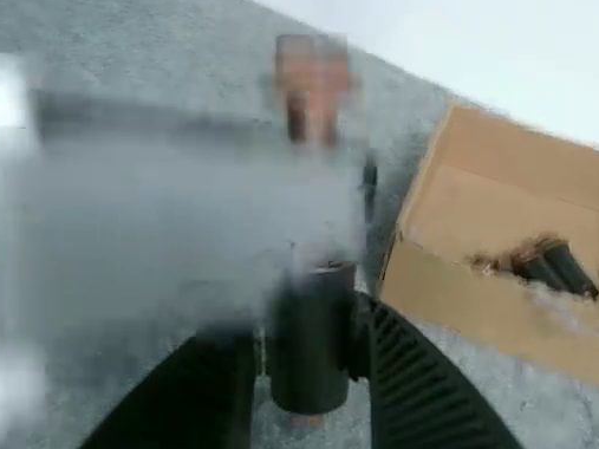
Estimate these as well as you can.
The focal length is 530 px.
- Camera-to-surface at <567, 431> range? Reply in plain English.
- Looking through the camera, the surface at <567, 431> is about 228 mm away.
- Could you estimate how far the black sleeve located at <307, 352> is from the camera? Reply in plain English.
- The depth of the black sleeve located at <307, 352> is 119 mm.
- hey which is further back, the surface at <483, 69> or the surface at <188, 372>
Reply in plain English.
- Of the surface at <483, 69> and the surface at <188, 372>, the one sitting further away is the surface at <483, 69>.
